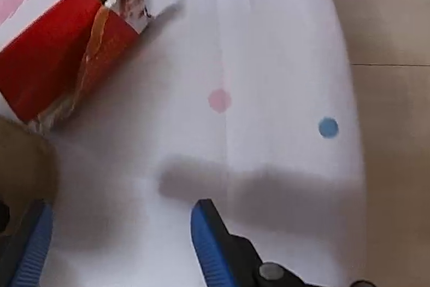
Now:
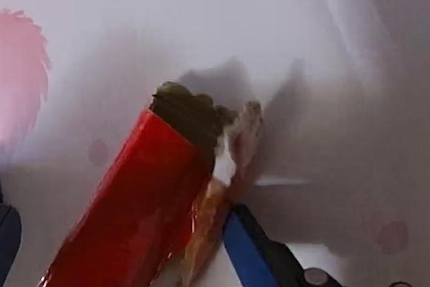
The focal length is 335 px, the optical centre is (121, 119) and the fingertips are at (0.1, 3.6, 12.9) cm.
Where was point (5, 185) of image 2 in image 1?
out of view
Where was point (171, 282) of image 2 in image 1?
[67, 98]
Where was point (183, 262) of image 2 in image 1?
[76, 86]
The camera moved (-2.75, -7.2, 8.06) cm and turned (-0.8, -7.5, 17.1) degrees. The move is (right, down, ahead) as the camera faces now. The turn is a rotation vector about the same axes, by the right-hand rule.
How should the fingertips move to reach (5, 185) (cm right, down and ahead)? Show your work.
In image 1: out of view, so can't triangulate
Estimated depth ≈ 20.7 cm
Right of the camera ≈ -7.5 cm
Down from the camera ≈ 4.3 cm
Offset = (right, down, depth) − fingertips = (-7.5, 4.3, 20.7) − (0.1, 3.6, 12.9) = (-7.6, 0.7, 7.8) cm
Would the fingertips close on that exact spot? no
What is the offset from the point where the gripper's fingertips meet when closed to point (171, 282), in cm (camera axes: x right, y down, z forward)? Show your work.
In image 1: (67, 98)
Lens distortion: too large to triangulate
Estimated depth ≈ 12.0 cm
Right of the camera ≈ 2.0 cm
Down from the camera ≈ 6.4 cm
Offset = (right, down, depth) − fingertips = (2.0, 6.4, 12.0) − (0.1, 3.6, 12.9) = (1.9, 2.8, -0.9) cm
Would the fingertips close on that exact spot? no
